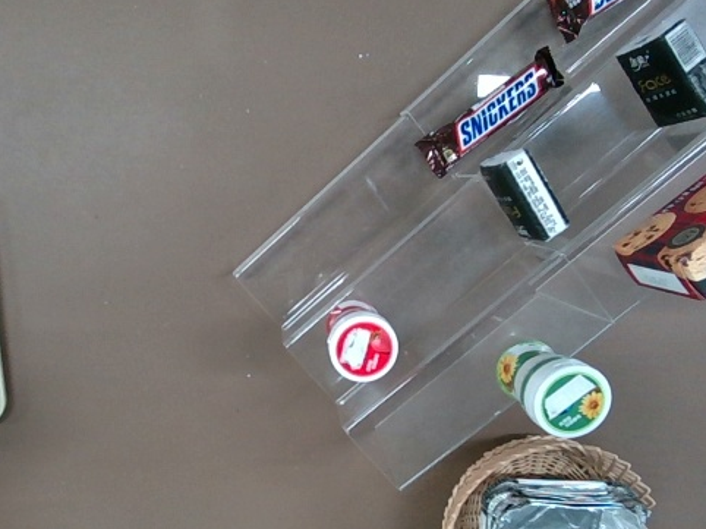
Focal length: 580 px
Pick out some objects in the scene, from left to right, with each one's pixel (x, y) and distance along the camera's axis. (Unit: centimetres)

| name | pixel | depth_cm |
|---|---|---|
| white plastic jar | [362, 346] | 41.0 |
| brown chocolate bar | [441, 148] | 49.9 |
| small black box | [522, 191] | 41.7 |
| white plastic jar | [567, 397] | 37.7 |

